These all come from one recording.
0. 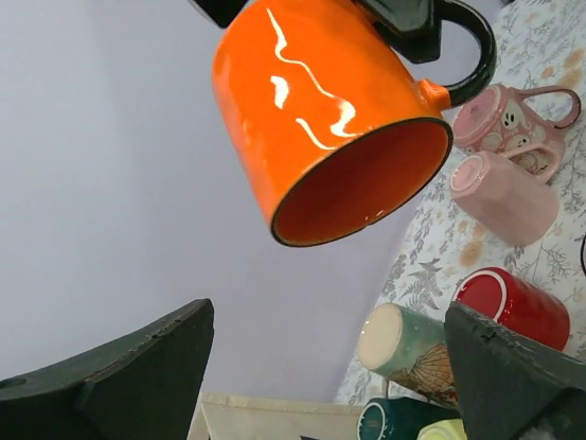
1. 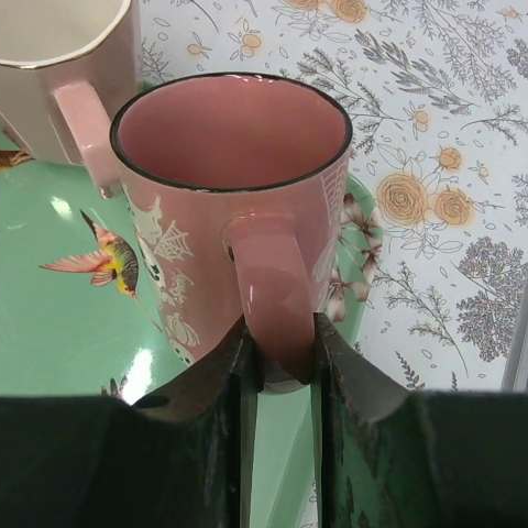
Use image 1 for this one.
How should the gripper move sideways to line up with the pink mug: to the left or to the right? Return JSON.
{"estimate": "left"}
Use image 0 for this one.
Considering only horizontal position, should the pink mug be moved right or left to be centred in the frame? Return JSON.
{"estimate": "left"}
